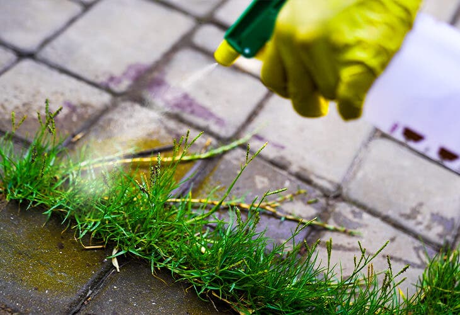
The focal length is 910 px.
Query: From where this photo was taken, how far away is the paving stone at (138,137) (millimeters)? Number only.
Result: 1049
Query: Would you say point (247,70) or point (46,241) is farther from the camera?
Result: point (247,70)
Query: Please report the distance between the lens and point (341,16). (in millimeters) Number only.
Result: 706
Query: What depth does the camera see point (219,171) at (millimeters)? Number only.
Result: 1038
